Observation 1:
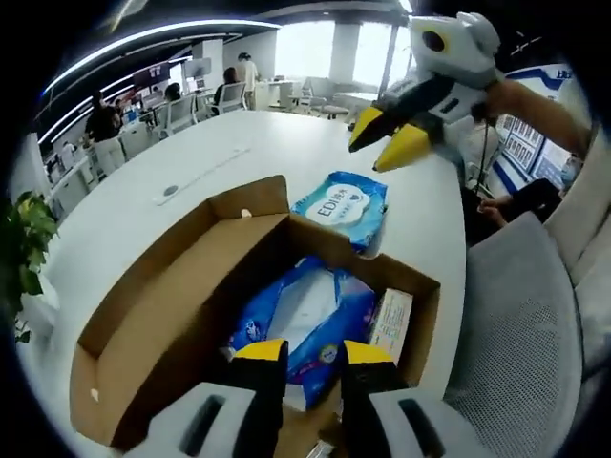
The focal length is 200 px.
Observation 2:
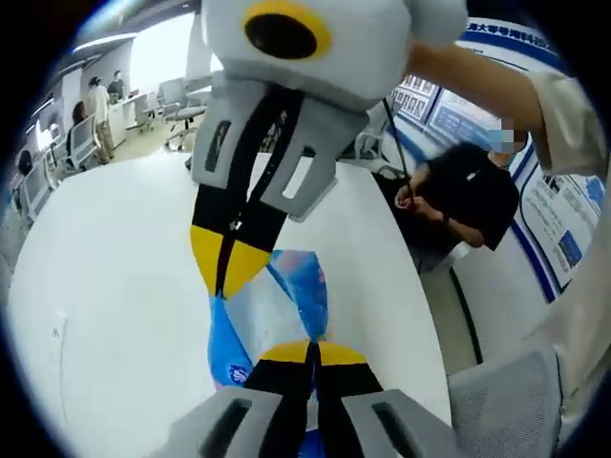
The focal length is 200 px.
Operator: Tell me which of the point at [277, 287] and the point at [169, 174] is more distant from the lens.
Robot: The point at [169, 174]
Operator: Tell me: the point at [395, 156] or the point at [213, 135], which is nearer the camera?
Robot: The point at [213, 135]
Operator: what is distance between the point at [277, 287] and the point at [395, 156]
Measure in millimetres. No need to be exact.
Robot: 2476 mm
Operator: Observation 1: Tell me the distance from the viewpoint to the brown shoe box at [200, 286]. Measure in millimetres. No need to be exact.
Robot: 138 mm
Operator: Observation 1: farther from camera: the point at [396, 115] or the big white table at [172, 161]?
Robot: The big white table at [172, 161]
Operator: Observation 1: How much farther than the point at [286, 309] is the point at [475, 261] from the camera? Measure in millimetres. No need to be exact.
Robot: 113 mm
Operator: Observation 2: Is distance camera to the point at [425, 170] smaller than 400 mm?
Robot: No
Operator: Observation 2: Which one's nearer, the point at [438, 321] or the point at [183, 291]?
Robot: The point at [183, 291]
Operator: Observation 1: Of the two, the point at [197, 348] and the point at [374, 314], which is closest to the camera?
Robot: The point at [197, 348]
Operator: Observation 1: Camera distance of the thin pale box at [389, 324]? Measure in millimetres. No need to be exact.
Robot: 148 mm
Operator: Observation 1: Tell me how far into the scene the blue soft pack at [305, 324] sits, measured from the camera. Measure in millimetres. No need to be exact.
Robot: 153 mm
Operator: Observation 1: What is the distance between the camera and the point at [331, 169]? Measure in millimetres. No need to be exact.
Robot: 426 mm
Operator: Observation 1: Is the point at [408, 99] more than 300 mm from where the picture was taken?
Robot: No
